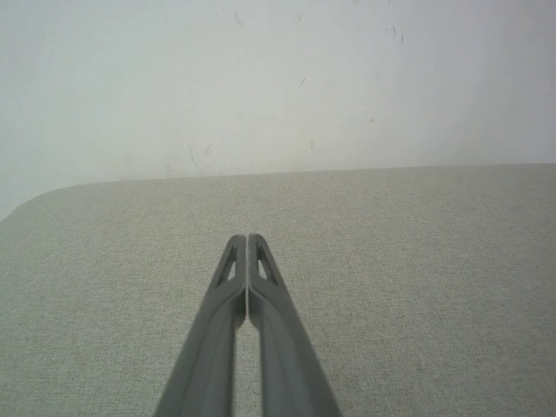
**Say the depth of the point at (260, 75). Roughly is fine.**
564 millimeters

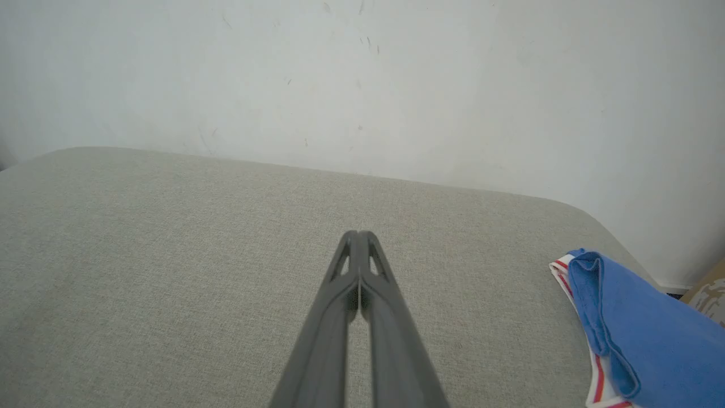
**Say the depth of the point at (348, 83). Roughly is fine.**
565 millimeters

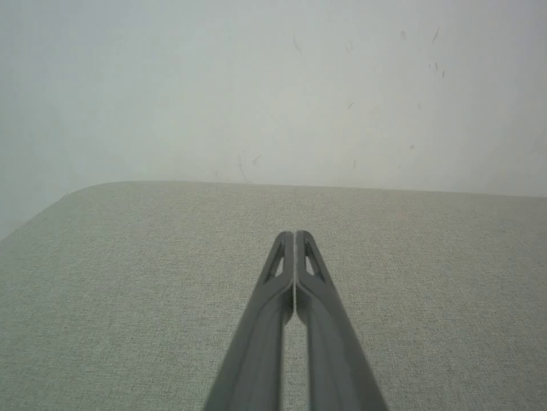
**Say the depth of the point at (296, 356). Roughly is fine.**
215 millimeters

